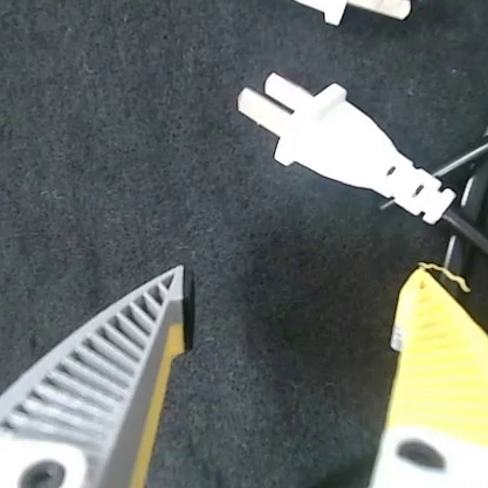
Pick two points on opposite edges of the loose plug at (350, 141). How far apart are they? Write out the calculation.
Real span ≈ 5.2 cm
Opposite edges: (238, 96), (425, 171)
Apparent span = √((425 − 238)² + (171 − 96)²) = 201 px
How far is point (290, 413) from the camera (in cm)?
13.6
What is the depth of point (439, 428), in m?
0.079
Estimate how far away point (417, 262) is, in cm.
12.9
